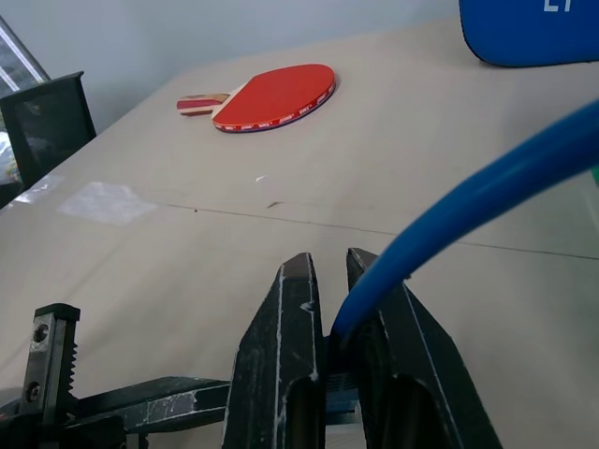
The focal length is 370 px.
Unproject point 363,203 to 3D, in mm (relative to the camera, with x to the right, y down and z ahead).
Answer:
(49, -16, 263)

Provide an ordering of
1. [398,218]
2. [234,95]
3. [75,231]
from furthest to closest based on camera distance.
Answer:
[234,95] → [75,231] → [398,218]

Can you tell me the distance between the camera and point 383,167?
0.931 feet

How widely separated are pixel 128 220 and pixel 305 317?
1.155 ft

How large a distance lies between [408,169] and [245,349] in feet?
0.773

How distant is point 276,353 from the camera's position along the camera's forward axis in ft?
0.197

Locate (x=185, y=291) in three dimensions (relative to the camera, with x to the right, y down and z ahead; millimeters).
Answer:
(-78, 47, 263)

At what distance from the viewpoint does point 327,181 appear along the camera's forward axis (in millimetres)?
297

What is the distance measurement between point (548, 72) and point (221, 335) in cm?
32.1

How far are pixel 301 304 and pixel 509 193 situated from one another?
0.039 meters

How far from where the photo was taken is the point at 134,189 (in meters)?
0.423

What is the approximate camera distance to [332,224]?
0.259 metres

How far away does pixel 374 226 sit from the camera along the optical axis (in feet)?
0.797

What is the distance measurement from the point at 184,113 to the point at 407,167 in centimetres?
37.9

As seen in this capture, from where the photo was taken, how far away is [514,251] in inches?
7.70

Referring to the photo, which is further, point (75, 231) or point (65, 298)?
point (75, 231)

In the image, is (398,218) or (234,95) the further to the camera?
(234,95)

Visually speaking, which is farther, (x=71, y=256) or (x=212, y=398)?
(x=71, y=256)

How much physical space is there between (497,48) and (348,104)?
5.57 inches

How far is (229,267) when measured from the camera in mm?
265

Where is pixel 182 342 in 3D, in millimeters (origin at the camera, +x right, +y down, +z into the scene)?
(-70, 73, 230)

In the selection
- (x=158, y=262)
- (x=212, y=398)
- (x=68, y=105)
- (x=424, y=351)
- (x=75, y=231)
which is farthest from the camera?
(x=68, y=105)

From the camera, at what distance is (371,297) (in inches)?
2.45
